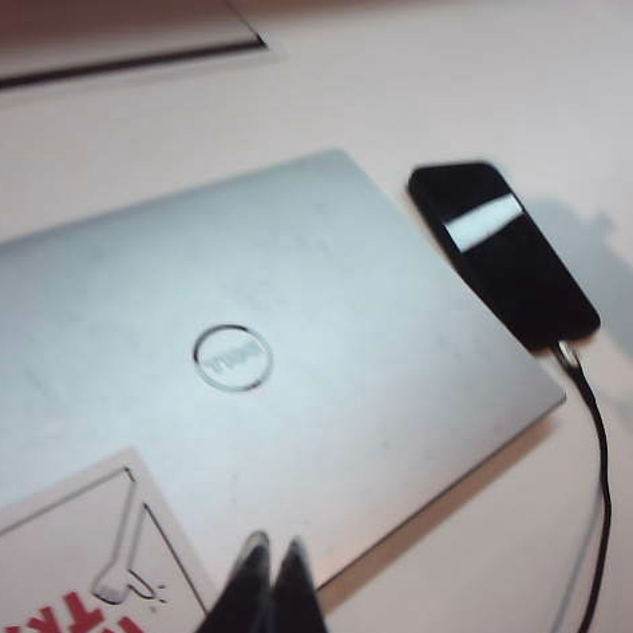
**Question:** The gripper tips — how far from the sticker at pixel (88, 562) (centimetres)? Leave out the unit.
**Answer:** 17.9

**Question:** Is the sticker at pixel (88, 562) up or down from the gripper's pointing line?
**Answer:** down

